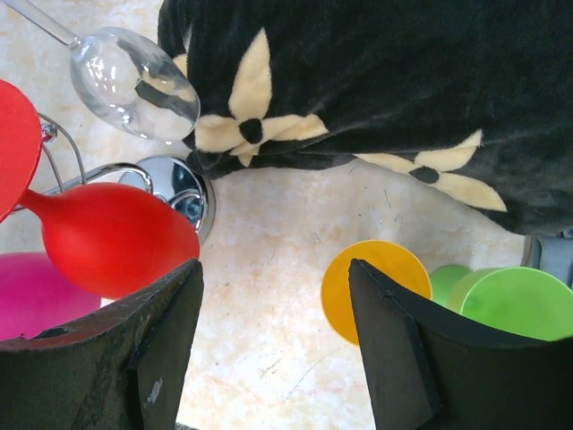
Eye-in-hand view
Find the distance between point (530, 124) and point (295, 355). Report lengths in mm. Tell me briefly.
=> The actual distance between point (530, 124) and point (295, 355) is close to 342 millimetres.
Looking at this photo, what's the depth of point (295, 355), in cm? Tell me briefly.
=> The z-distance from the camera to point (295, 355) is 43.2 centimetres.
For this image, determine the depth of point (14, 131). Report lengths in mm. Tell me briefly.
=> The distance from the camera to point (14, 131) is 130 millimetres.
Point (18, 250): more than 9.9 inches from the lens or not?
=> Yes
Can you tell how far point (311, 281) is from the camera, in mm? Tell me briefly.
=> In this image, the depth of point (311, 281) is roughly 438 millimetres.
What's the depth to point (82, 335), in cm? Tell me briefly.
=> From the viewpoint of this photo, point (82, 335) is 7.1 centimetres away.
